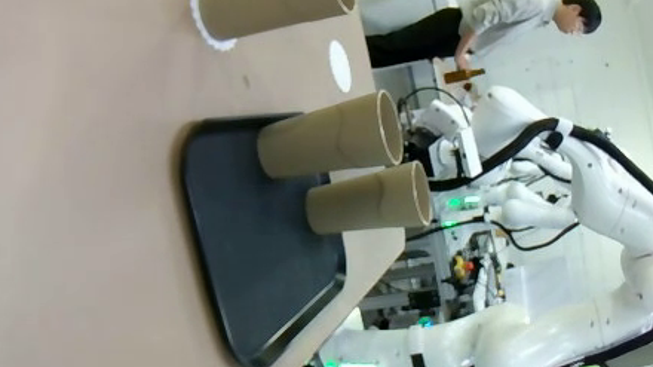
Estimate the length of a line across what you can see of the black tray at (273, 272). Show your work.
Physical size ≈ 26.1 cm
Opposite edges: (240, 118), (290, 340)
Apparent size = sqrt((290 - 240)^2 + (340 - 118)^2) = 228 px
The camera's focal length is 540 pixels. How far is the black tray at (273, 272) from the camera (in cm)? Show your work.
Depth = focal length * physical size / apparent size = 540 * 26.1 / 228 = 61.8 cm
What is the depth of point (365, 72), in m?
1.13
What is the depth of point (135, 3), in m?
0.44
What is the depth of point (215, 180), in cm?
53.4
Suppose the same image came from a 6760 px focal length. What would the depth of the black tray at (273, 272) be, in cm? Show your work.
Depth = focal length * physical size / apparent size = 6760 * 26.1 / 228 = 773.8 cm
